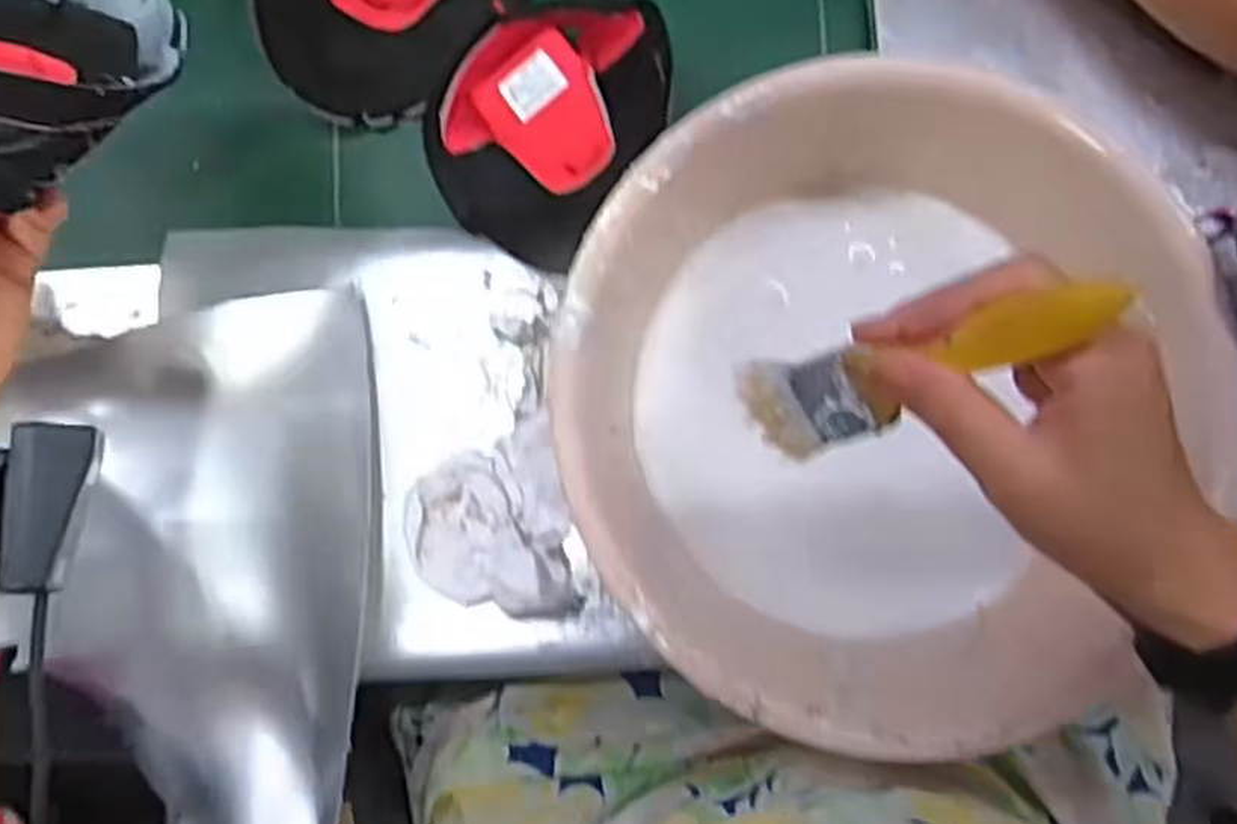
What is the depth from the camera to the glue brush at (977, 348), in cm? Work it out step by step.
Edge pixels: (747, 413), (1134, 302)
Physical span parallel to the image plane ≈ 13.9 cm
Span in the image = √((1134 - 747)² + (413 - 302)²) = 403 px
Focal length ≈ 940 px
Depth = focal length × physical span / span in the image = 940 × 13.9 / 403 = 32.4 cm
